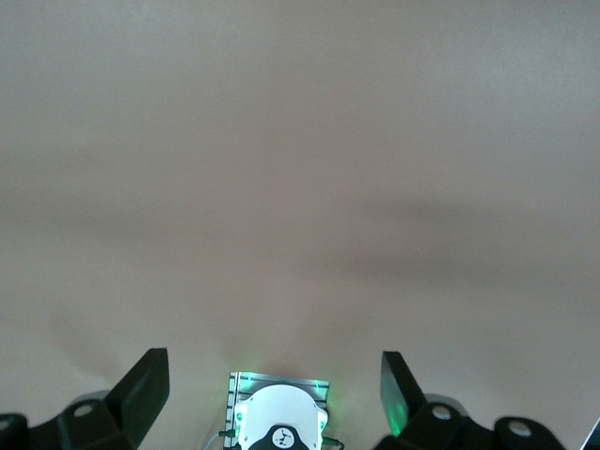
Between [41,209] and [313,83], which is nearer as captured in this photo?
[313,83]

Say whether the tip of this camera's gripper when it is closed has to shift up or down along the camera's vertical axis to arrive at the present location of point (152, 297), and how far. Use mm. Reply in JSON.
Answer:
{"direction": "down", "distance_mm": 67}

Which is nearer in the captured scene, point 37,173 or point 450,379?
point 37,173

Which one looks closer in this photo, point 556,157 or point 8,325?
point 556,157

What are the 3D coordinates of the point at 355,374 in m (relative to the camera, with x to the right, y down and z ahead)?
(0.105, 0.291, 0.709)

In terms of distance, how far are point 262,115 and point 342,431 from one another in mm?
655

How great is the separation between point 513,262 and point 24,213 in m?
0.827

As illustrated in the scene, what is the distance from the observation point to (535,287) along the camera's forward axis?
0.647 metres

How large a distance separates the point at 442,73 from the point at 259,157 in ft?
0.973

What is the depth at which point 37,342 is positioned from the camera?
67.3 cm

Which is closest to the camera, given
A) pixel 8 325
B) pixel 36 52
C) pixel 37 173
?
pixel 36 52

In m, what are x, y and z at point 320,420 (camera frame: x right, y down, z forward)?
(0.036, 0.392, 0.729)

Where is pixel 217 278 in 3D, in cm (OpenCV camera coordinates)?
(-14.7, 9.1, 63.3)

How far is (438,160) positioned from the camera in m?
0.566

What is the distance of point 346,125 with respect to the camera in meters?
0.545

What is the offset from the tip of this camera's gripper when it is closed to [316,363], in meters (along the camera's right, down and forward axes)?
(0.038, 0.204, 0.534)

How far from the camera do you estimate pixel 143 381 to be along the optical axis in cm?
12.5

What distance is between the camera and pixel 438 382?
28.32 inches

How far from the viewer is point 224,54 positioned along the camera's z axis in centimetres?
50.9

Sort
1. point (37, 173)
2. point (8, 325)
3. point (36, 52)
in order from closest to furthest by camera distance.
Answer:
point (36, 52) < point (37, 173) < point (8, 325)

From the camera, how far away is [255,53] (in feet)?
1.671

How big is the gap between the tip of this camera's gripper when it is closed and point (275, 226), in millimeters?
441

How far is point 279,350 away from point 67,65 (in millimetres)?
576

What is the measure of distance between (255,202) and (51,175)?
32.3 centimetres

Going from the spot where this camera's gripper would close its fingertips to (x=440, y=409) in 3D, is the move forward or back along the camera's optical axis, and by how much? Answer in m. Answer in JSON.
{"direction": "back", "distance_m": 0.059}

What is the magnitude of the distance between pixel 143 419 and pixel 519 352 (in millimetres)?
763

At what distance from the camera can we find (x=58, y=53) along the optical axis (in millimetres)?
506
